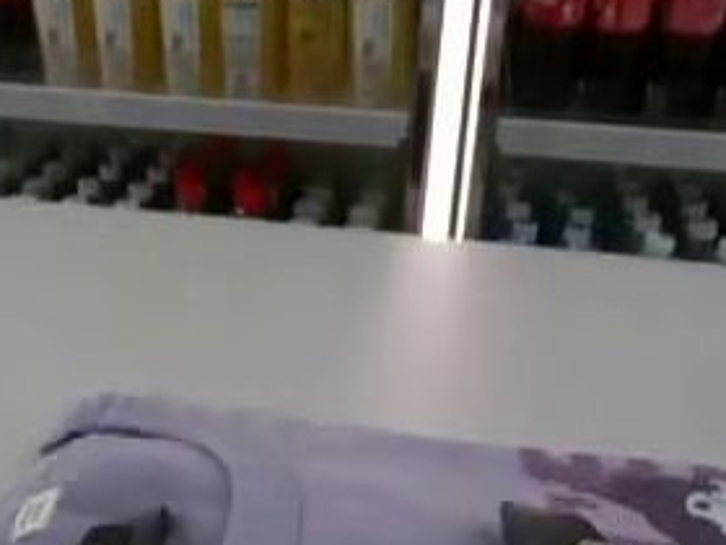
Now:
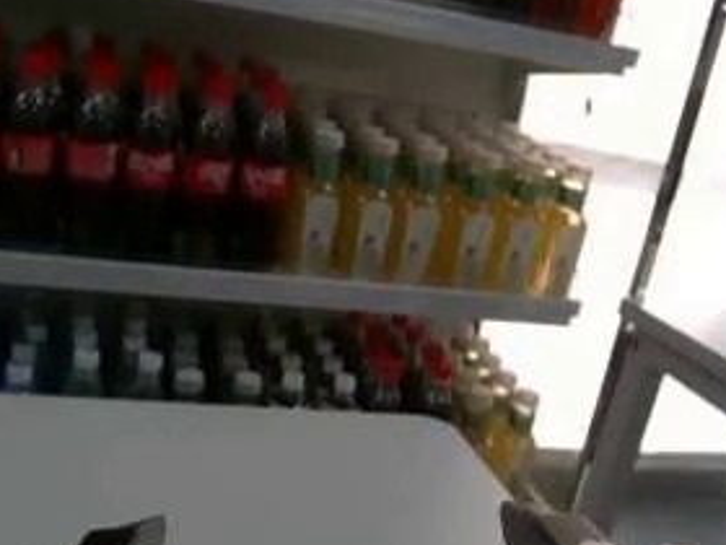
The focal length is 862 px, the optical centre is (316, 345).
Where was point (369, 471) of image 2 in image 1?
out of view
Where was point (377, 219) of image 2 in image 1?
out of view
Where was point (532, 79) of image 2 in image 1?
out of view
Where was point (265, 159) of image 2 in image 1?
out of view
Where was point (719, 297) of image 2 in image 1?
out of view
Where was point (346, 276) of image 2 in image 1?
out of view
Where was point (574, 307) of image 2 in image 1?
out of view
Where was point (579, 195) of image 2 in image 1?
out of view
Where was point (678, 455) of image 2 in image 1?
out of view
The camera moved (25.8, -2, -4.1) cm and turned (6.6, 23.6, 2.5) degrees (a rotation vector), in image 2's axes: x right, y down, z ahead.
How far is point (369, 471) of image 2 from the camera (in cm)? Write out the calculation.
Match in image 1: out of view, so can't triangulate
Depth by eye ≈ 54.5 cm
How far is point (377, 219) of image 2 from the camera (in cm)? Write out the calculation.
Match in image 1: out of view, so can't triangulate
Depth by eye ≈ 113.7 cm
